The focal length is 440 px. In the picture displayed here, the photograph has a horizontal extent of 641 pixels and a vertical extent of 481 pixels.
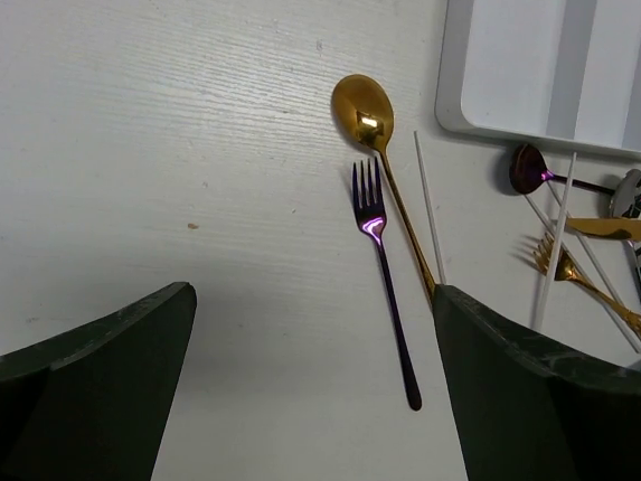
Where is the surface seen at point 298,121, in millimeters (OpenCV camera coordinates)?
(-16, -84, 311)

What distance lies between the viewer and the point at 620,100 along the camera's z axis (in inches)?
14.53

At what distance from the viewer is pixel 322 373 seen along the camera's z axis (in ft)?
1.129

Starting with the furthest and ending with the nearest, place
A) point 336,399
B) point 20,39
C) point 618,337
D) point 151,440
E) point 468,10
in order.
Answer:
point 618,337 → point 336,399 → point 468,10 → point 20,39 → point 151,440

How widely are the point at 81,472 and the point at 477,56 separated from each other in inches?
13.86

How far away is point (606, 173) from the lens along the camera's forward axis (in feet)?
1.255

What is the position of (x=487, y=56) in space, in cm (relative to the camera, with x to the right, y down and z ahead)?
(12.8, -14.1, 33.5)

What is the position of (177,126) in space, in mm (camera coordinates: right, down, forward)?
(-95, -75, 292)

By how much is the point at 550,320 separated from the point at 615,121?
0.182 meters

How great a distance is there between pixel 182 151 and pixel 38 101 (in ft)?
0.292

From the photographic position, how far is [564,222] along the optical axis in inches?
14.58

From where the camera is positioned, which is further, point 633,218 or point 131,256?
point 633,218

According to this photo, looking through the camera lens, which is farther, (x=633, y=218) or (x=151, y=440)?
(x=633, y=218)

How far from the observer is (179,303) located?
5.46 inches

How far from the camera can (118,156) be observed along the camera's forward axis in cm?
28.6

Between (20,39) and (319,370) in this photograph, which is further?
(319,370)

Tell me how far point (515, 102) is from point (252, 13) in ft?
0.694

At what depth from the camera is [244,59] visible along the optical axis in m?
0.296

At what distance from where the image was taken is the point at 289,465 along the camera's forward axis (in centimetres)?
34.9

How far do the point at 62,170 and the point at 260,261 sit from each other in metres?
0.140

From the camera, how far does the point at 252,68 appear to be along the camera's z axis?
298 mm

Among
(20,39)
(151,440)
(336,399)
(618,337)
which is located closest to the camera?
(151,440)

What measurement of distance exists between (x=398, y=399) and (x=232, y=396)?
0.138 meters
